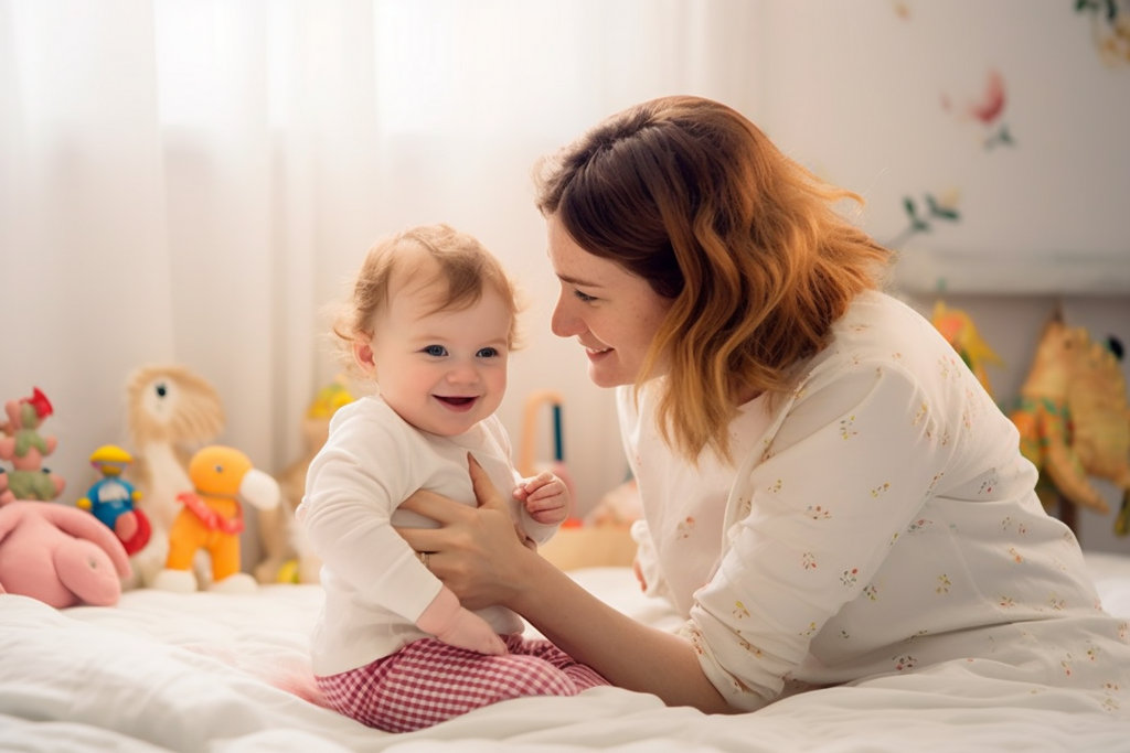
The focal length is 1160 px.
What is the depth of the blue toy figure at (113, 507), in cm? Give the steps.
Edges: (102, 446), (131, 556)
Real size ≈ 20.2 cm
Size in pixels = √((131 − 102)² + (556 − 446)²) = 114 px
Depth = focal length × real size ÷ size in pixels = 1160 × 20.2 ÷ 114 = 205.5 cm
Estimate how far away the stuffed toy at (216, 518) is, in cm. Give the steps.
Edges: (233, 447), (190, 592)
Real size ≈ 27.6 cm
Size in pixels = √((233 − 190)² + (592 − 447)²) = 151 px
Depth = focal length × real size ÷ size in pixels = 1160 × 27.6 ÷ 151 = 212.0 cm
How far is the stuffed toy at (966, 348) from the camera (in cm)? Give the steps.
Edges: (930, 316), (992, 394)
Real size ≈ 23.6 cm
Size in pixels = √((992 − 930)² + (394 − 316)²) = 100 px
Depth = focal length × real size ÷ size in pixels = 1160 × 23.6 ÷ 100 = 273.8 cm
